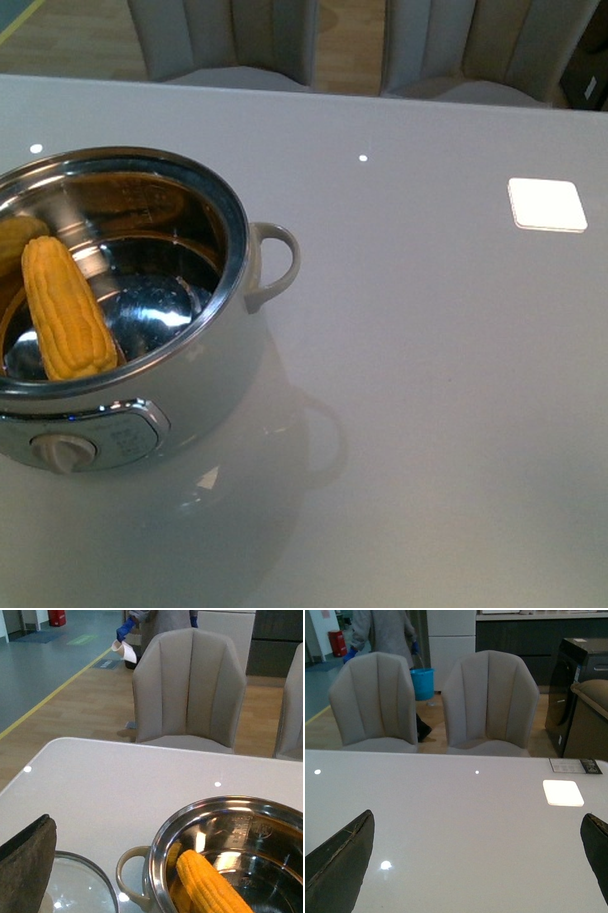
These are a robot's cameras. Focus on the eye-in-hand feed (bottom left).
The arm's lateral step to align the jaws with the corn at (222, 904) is 2.3 inches to the right.
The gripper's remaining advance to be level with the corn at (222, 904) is 5.4 inches.
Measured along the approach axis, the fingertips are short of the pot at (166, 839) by 8.3 inches.
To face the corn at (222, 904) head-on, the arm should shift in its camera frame down.
